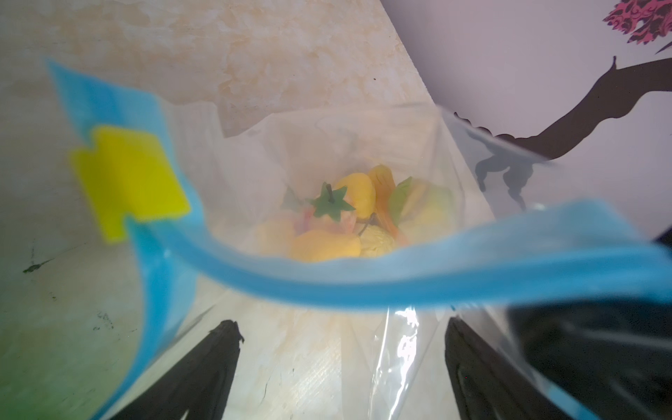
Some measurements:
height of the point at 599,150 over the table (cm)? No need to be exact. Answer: 16cm
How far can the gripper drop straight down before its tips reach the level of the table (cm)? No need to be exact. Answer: 17cm
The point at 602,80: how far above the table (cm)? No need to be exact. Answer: 20cm
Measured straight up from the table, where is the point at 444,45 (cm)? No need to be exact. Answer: 3cm
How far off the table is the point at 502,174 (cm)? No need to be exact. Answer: 4cm
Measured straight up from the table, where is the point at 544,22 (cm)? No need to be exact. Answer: 17cm
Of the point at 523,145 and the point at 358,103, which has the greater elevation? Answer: the point at 523,145
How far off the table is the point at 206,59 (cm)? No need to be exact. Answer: 0cm
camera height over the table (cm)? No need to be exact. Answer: 26cm
